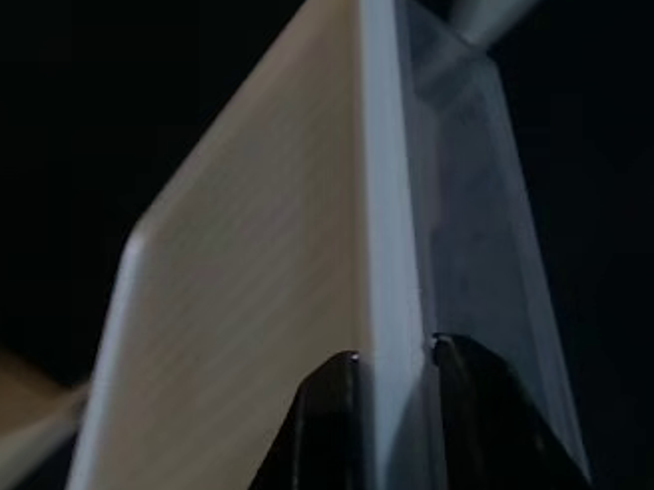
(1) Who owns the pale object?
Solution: Can't tell from the photo.
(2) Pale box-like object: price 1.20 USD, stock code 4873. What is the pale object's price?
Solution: 1.20 USD
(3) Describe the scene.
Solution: Two black gripper fingers close around the edge of a pale, flat, box-like object with rounded corners. Its left face is cream and finely textured, while its right side looks greyish and partly see-through. The background is very dark, with a blurry tan shape at the lower left and a pale one at the top.
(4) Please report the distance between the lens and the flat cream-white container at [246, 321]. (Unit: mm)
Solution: 191 mm
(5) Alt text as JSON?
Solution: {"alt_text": "Black gripper fingers holding the edge of a pale, flat, box-like object against a dark background"}
